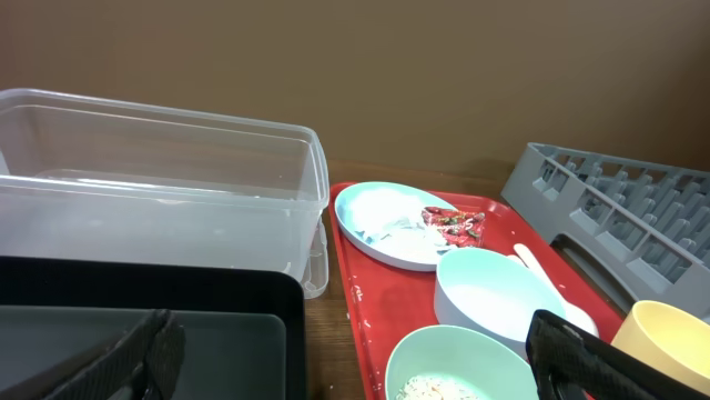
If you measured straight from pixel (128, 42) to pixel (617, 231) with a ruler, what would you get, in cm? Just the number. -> 68.6
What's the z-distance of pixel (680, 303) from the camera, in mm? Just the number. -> 352
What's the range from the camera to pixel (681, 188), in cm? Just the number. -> 71.6
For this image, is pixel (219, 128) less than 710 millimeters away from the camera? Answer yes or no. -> yes
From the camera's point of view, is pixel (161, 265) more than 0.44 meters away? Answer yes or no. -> no
